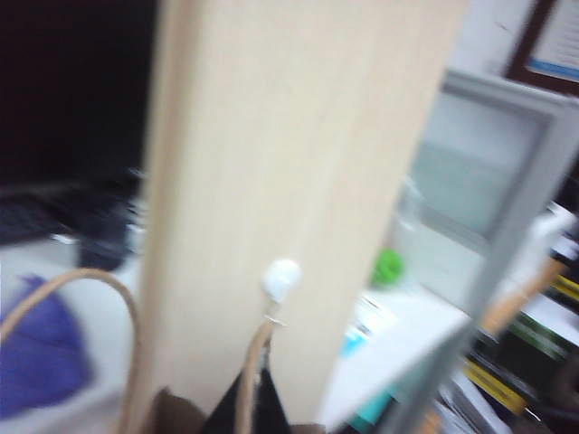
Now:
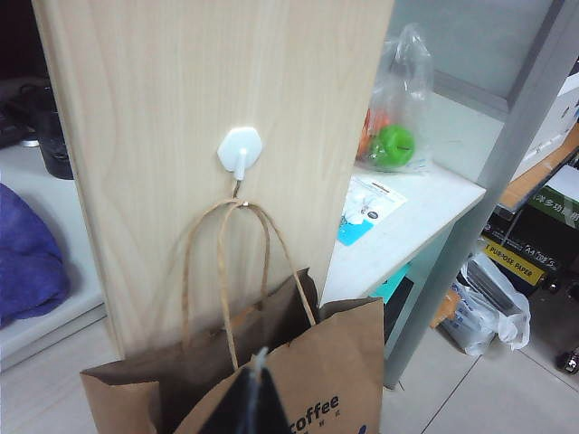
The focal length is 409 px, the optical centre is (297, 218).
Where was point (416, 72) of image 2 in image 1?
[409, 209]
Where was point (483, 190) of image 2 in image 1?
[465, 315]
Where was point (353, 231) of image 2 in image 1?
[347, 345]
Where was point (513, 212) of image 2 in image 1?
[492, 337]
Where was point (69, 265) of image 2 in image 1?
[86, 358]
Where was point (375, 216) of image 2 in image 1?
[366, 331]
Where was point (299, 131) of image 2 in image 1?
[326, 265]
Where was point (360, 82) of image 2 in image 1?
[375, 231]
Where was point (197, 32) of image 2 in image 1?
[270, 197]
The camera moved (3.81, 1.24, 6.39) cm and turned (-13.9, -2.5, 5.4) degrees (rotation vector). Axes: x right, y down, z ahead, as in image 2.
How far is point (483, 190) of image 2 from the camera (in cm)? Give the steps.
Same point in image 1: (465, 315)
Lens distortion: small
Corrected for the turn = (465, 315) rotated by (13.9, 2.5, -5.4) degrees = (486, 198)
Shift in y = 198 − 190 = 8 px, too small to triangulate
Depth ≈ 79.3 cm
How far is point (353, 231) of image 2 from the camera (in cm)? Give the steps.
Same point in image 1: (347, 345)
Lens distortion: small
Corrected for the turn = (347, 345) rotated by (13.9, 2.5, -5.4) degrees = (370, 237)
Shift in x = 370 − 353 = 17 px
Pixels from centre = 370 − 297 = 73 px
Depth = (focal length × move right − pixels from centre × move ahead) ÷ shift = (409 × 3.81 − 73 × 6.39) ÷ 17 = (1558.29 − 466.47) ÷ 17 = 1091.82 ÷ 17 = 64.2 cm
